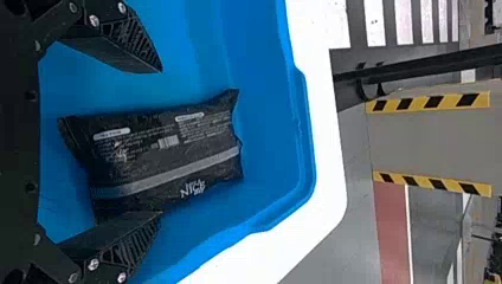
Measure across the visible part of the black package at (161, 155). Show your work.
Physical span: about 11.9 cm
Opposite edges: (85, 168), (238, 143)
Span in pixels = sqrt((238 - 85)^2 + (168 - 143)^2) = 155 px
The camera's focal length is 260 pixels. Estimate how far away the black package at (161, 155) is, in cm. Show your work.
Distance from the camera = focal length * physical span / span in pixels = 260 * 11.9 / 155 = 20.0 cm
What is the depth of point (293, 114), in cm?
23.4
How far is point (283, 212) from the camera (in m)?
0.22
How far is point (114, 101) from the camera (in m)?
0.19
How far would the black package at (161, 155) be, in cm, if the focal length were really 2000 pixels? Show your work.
Distance from the camera = focal length * physical span / span in pixels = 2000 * 11.9 / 155 = 153.5 cm
